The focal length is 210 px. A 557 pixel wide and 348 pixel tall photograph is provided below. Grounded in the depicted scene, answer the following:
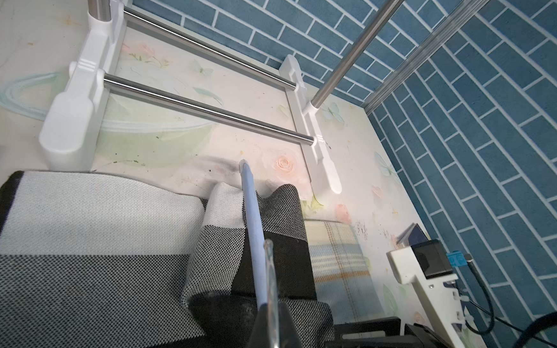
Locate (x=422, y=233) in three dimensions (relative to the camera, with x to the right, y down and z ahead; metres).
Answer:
(0.369, 0.144, 0.549)

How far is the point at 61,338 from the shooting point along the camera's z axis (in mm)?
147

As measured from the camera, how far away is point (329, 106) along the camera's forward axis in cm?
65.0

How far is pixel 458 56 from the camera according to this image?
611mm

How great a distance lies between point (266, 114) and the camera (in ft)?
1.522

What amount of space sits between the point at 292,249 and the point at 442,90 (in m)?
0.662

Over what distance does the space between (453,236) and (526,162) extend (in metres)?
0.215

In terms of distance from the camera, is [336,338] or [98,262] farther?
[336,338]

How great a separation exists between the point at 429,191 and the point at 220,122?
61.4 centimetres

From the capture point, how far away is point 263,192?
0.350 m

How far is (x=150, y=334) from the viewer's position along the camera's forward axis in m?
0.173

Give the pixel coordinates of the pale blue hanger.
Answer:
[252,225]

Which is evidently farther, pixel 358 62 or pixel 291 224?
pixel 358 62

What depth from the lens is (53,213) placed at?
179mm

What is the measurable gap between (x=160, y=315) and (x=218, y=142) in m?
0.237

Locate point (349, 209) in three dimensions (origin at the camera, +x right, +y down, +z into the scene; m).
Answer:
(0.149, 0.071, 0.450)

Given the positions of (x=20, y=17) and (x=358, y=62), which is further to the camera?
(x=358, y=62)

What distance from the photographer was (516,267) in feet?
1.550
